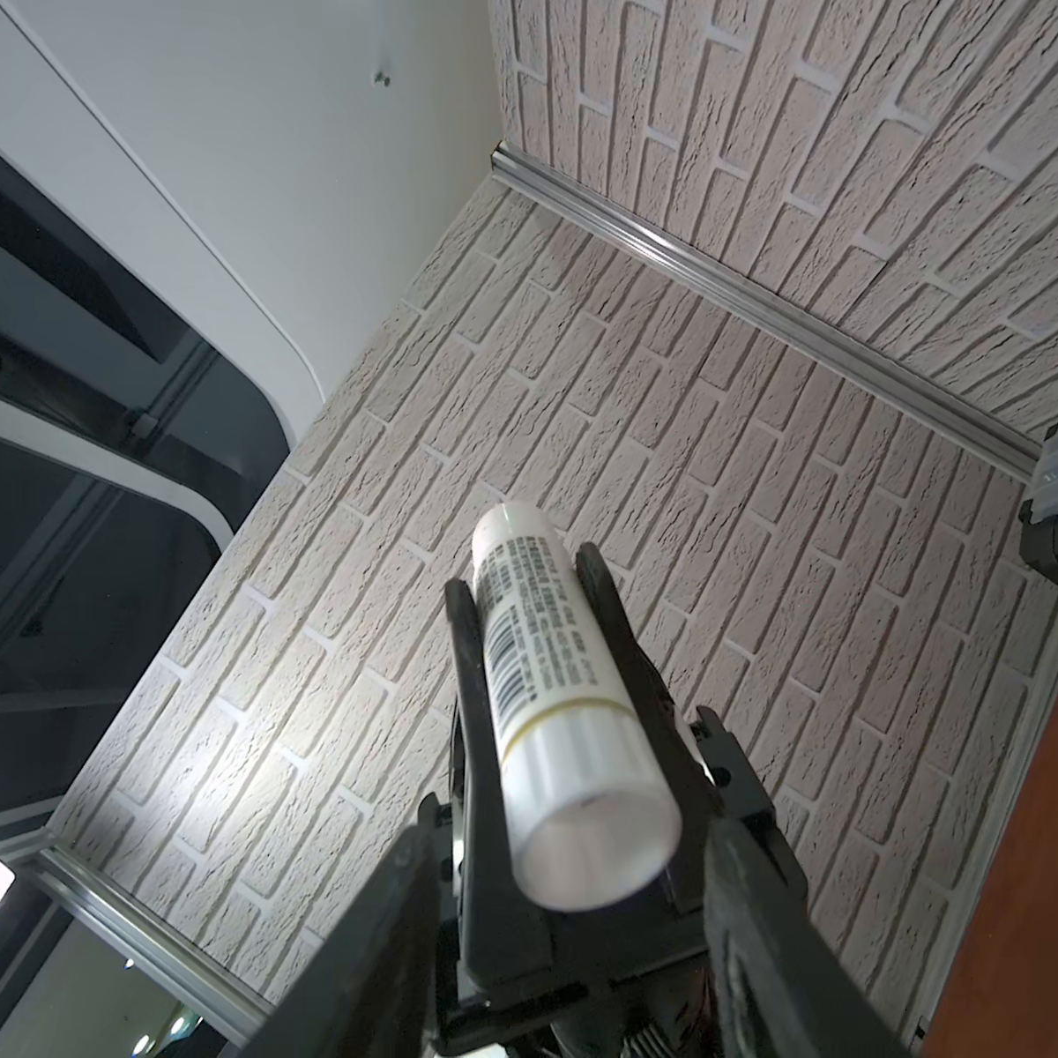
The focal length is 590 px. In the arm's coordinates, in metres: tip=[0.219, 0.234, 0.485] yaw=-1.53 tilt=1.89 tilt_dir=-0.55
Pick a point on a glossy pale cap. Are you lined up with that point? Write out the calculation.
Glossy pale cap: at (595, 824)
Spot straight below the gripper: (593, 867)
Error right in the picture ~ 0.008 m
Error up in the picture ~ -0.011 m (as if seen from straight overhead; perspective puts the point's pixel above the landing spot)
Picture right, in the arm's axes = (cos(yaw), sin(yaw)) = (cos(-1.53), sin(-1.53)) = (0.041, -0.999)
Picture up, in the arm's axes = (-sin(yaw), cos(yaw)) = (0.999, 0.041)
Move = error right * picture right + error up * picture up = 0.008 * (0.041, -0.999) + (-0.011) * (0.999, 0.041) = (-0.011, -0.008) m
Target = tip + move = (0.219, 0.234) + (-0.011, -0.008) = (0.208, 0.226) m
Length of the move = sqrt((-0.011)**2 + (-0.008)**2) = 0.014 m
Lined up (within 0.02 m)? 0.014 < 0.02, so yes
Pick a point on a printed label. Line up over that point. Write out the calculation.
Printed label: at (536, 633)
Spot straight below the gripper: (593, 867)
Error right in the picture ~ 0.025 m (as if seen from straight overhead; perspective puts the point's pixel left of the landing spot)
Error up in the picture ~ 0.012 m
Picture right, in the arm's axes = (cos(yaw), sin(yaw)) = (cos(-1.53), sin(-1.53)) = (0.041, -0.999)
Picture up, in the arm's axes = (-sin(yaw), cos(yaw)) = (0.999, 0.041)
Move = error right * picture right + error up * picture up = 0.025 * (0.041, -0.999) + 0.012 * (0.999, 0.041) = (0.013, -0.024) m
Target = tip + move = (0.219, 0.234) + (0.013, -0.024) = (0.232, 0.210) m
Length of the move = sqrt(0.013**2 + (-0.024)**2) = 0.027 m
Lined up before the move (within 0.02 m)? 0.027 >= 0.02, so no
